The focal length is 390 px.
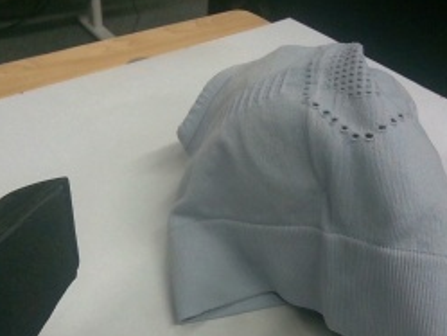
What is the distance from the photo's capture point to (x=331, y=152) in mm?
187

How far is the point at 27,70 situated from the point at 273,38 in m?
0.31

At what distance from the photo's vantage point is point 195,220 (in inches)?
9.63

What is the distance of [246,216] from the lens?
0.23 metres

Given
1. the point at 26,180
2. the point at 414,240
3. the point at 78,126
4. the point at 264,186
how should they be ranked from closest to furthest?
the point at 414,240, the point at 264,186, the point at 26,180, the point at 78,126

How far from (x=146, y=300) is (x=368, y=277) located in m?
0.13

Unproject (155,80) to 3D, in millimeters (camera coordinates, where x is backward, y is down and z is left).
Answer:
(-425, -94, 73)

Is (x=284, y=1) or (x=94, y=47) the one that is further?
(x=284, y=1)

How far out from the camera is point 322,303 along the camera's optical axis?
21.0cm

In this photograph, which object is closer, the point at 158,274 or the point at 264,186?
the point at 264,186

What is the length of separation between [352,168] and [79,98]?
0.29 meters

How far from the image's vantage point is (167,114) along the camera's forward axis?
0.38 m

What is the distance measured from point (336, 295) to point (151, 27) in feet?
6.34

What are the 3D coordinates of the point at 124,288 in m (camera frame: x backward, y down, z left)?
(-0.243, 0.075, 0.062)

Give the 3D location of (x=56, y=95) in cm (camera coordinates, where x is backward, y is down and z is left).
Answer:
(-38.3, -6.9, 16.1)

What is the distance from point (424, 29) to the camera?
2.635ft

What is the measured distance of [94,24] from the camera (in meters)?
1.75

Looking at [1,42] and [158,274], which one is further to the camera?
[1,42]

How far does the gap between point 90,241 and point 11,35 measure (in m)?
1.78

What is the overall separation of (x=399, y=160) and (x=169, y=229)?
0.475 ft

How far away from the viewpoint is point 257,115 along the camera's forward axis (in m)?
0.20

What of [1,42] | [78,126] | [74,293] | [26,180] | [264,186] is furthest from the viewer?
[1,42]

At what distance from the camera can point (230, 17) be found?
62.3 cm
